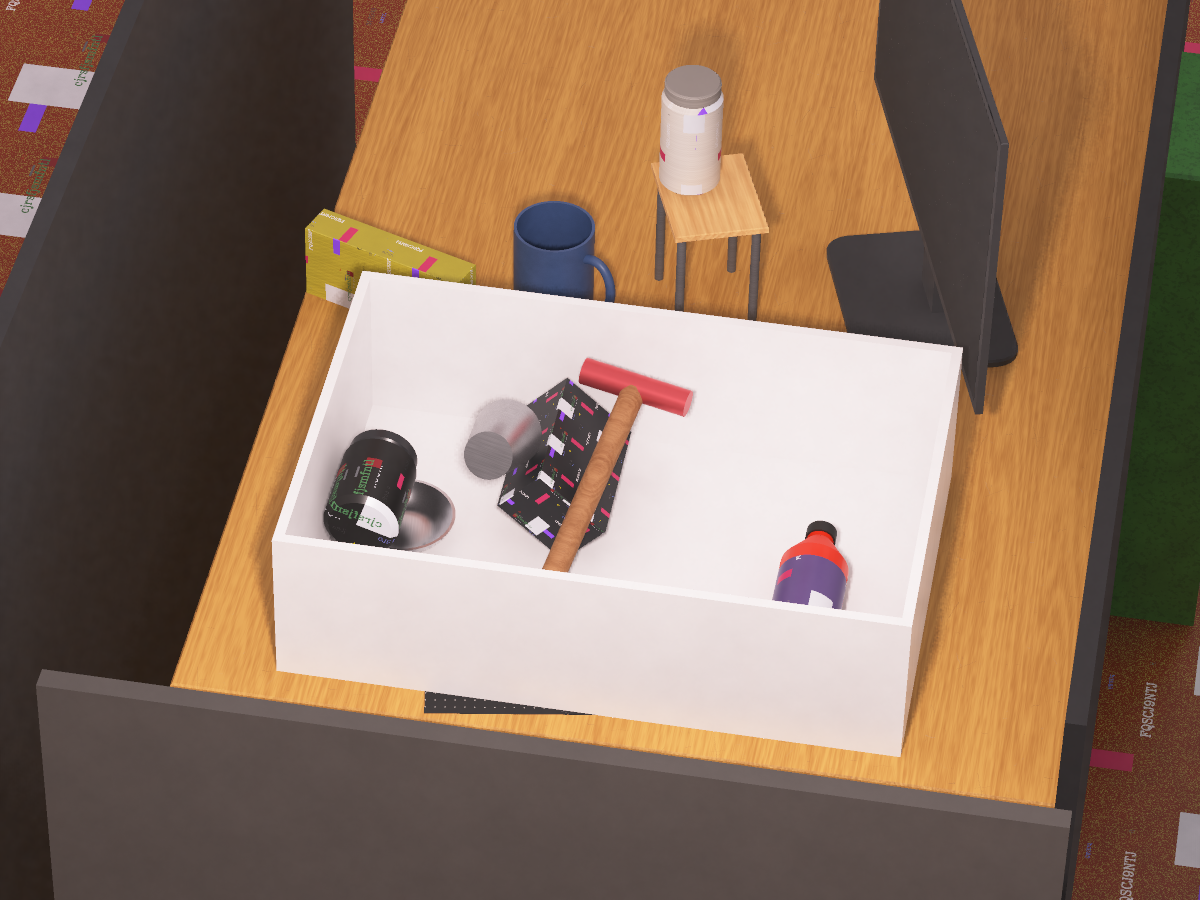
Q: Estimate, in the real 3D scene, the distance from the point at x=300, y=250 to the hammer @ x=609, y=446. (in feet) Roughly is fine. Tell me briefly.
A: The real-world distance between the point at x=300, y=250 and the hammer @ x=609, y=446 is approximately 5 feet.
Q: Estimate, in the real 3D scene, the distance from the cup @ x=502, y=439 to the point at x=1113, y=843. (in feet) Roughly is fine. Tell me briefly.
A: The real-world distance between the cup @ x=502, y=439 and the point at x=1113, y=843 is approximately 5 feet.
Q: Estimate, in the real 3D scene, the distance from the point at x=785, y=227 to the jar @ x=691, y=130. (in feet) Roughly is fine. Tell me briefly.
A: The real-world distance between the point at x=785, y=227 and the jar @ x=691, y=130 is approximately 1 foot.
